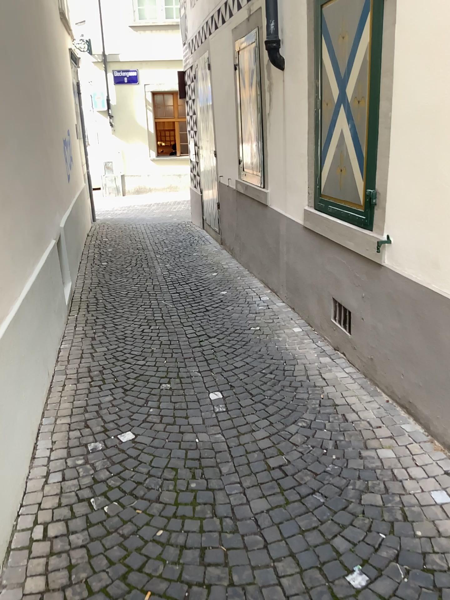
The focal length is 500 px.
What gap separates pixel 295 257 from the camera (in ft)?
14.6

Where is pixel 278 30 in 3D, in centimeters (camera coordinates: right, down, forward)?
(46, -218, 412)

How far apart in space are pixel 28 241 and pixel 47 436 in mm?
1176

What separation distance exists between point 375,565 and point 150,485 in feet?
3.48

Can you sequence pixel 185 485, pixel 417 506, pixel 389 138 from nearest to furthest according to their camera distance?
pixel 417 506, pixel 185 485, pixel 389 138

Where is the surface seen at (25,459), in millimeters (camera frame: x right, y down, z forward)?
(-850, 712, 2133)

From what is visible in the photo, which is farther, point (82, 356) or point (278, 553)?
point (82, 356)

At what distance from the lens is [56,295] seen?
13.4ft

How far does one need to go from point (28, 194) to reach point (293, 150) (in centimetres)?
219

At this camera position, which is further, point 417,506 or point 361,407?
point 361,407

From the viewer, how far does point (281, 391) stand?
3.25m

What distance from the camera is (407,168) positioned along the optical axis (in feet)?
8.57

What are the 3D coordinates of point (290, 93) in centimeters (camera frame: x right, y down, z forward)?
(55, -165, 410)

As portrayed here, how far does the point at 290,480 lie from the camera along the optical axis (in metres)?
2.42

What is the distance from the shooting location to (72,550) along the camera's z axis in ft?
6.56

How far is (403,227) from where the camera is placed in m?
2.72

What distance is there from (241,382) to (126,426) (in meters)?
0.88

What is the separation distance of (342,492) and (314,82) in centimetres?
281

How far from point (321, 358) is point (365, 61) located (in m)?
1.99

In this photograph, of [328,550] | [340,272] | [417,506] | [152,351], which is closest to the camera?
[328,550]

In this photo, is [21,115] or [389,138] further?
[21,115]

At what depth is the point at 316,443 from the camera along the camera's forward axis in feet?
8.81

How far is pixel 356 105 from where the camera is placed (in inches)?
121
